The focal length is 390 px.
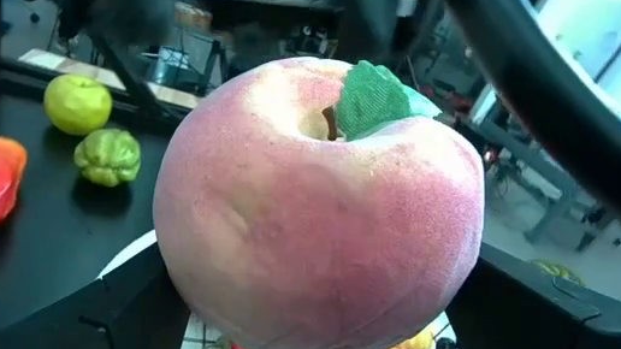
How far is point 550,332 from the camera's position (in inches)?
2.63

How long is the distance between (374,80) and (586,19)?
4577 mm

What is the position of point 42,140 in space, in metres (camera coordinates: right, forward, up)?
(-0.318, 0.445, 0.041)

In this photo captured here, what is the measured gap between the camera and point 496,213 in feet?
10.890

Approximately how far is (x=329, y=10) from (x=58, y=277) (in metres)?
0.291

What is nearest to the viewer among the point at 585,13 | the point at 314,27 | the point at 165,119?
the point at 314,27

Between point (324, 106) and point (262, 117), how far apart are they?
1.4 cm

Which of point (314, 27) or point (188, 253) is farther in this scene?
point (314, 27)

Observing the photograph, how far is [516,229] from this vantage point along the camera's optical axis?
318.1cm

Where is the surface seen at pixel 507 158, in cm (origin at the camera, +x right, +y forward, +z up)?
(182.8, 375.3, 15.0)

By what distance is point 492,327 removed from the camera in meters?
0.081

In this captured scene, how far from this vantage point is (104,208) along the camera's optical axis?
0.390m

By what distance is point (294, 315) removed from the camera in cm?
6.6

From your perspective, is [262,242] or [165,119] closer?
[262,242]

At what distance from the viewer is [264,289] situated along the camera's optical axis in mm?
65

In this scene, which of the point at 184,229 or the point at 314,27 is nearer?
the point at 184,229

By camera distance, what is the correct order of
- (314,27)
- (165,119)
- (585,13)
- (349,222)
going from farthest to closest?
(585,13), (165,119), (314,27), (349,222)

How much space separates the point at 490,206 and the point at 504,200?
34.9 centimetres

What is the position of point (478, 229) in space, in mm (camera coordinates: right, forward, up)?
(31, 75, -10)

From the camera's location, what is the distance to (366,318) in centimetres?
6.7

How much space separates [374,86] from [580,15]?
458.7 centimetres

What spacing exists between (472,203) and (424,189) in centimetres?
1.2

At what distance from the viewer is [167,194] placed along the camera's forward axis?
0.238ft
